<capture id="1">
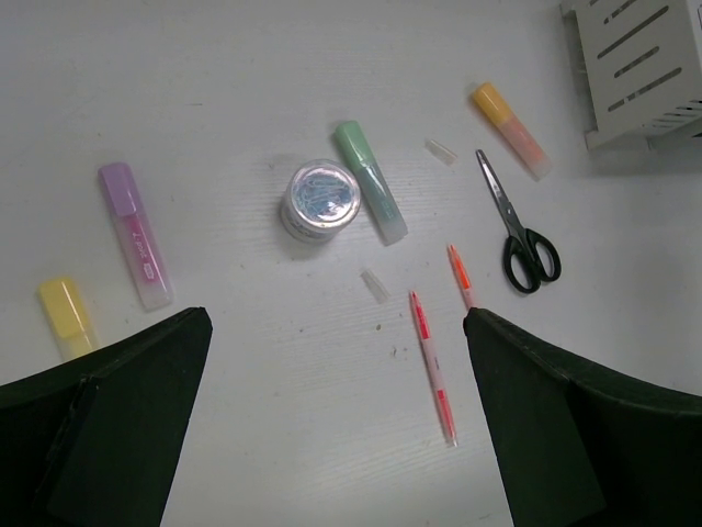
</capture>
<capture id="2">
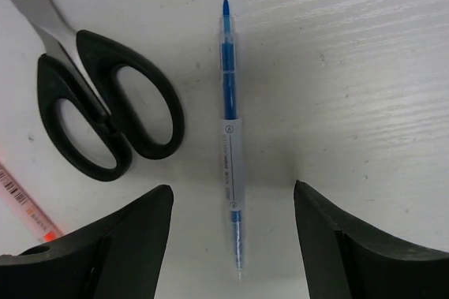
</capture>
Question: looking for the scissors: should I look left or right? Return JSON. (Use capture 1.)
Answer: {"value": "right"}

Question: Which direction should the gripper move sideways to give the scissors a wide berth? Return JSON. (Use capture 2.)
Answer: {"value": "right"}

